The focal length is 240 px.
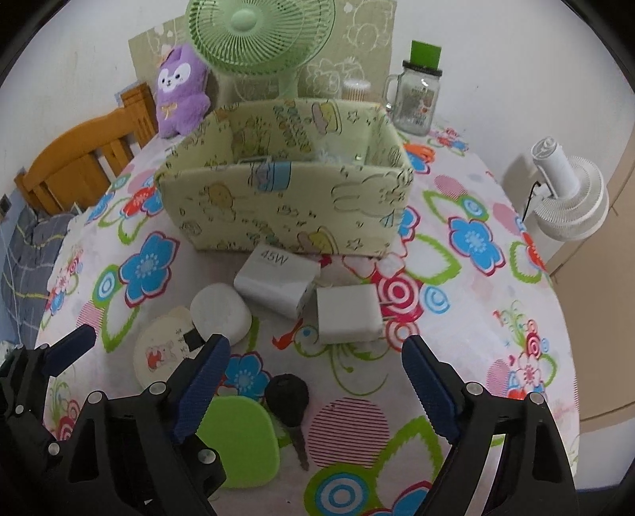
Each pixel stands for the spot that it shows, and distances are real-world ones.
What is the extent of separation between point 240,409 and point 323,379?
0.06 m

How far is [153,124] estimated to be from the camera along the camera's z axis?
1.384 ft

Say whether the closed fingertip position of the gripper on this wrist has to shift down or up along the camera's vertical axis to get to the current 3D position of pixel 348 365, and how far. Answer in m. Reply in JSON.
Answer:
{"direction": "down", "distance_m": 0.033}

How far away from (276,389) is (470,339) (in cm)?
16.7

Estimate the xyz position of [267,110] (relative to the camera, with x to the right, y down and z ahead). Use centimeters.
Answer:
(-5.5, -18.5, 23.2)

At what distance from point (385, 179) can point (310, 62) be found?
0.44m

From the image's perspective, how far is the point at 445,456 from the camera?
0.414 feet

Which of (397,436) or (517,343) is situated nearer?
(397,436)

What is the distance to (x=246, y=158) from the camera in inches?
11.03

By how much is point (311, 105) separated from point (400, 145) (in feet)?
0.42

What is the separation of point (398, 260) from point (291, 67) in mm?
298

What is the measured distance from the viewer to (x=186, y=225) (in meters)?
0.19

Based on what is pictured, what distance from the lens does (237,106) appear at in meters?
0.23

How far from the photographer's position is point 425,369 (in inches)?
3.36

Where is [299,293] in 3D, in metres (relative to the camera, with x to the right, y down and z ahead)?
(-0.012, 0.016, 0.177)

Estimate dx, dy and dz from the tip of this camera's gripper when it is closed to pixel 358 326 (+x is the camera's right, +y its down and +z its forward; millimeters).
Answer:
(28, 1, 34)

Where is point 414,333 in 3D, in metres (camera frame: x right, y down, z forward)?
(0.080, 0.050, 0.183)

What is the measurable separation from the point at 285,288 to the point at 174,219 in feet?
0.39

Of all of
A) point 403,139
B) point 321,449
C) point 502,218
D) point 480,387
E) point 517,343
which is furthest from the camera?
point 403,139

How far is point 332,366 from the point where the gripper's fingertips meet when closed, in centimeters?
5.5

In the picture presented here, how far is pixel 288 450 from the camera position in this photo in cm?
13.7

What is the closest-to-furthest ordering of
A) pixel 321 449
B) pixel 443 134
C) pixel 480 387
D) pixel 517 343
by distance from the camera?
1. pixel 480 387
2. pixel 321 449
3. pixel 517 343
4. pixel 443 134

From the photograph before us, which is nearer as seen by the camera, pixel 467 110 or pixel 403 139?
pixel 403 139

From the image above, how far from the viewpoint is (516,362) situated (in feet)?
0.53

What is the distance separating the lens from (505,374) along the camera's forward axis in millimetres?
156

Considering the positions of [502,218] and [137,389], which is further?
[502,218]

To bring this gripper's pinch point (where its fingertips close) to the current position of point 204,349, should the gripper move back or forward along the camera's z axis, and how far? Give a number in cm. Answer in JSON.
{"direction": "back", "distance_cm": 3.3}
